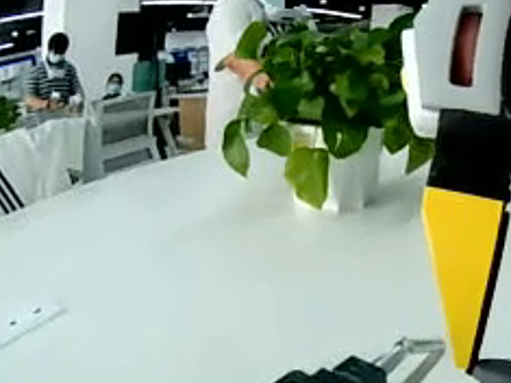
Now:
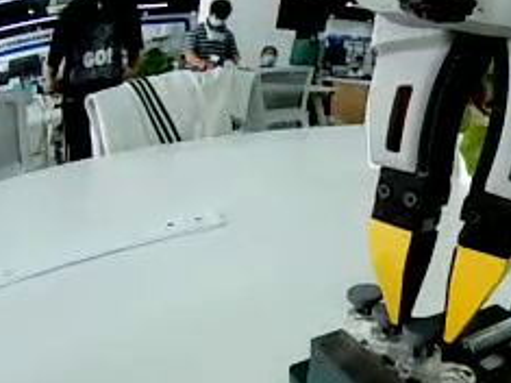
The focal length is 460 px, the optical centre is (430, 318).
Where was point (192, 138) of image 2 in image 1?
[34, 201]
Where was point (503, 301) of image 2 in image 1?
[338, 350]
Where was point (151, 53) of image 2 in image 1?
out of view
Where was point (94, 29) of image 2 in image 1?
out of view
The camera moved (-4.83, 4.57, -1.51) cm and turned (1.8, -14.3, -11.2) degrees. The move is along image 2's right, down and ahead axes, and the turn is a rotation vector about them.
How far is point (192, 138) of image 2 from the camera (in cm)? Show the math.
Match in image 1: (34, 201)
Lens distortion: too large to triangulate
Estimated depth ≈ 93.4 cm
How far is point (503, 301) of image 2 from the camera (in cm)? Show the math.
Match in image 1: (338, 350)
Lens distortion: small
Without the rotation = (338, 350) rotated by (-1.8, 14.3, 11.2) degrees = (447, 357)
Parallax in x = 447 − 503 = -56 px
Pixels from centre = 447 − 430 = 17 px
Depth = (focal length × move right − pixels from centre × move ahead) ÷ parallax = (460 × (-4.83) − 17 × (-1.51)) ÷ (-56) = (-2221.8 − (-25.67)) ÷ (-56) = -2196.13 ÷ (-56) = 39.2 cm
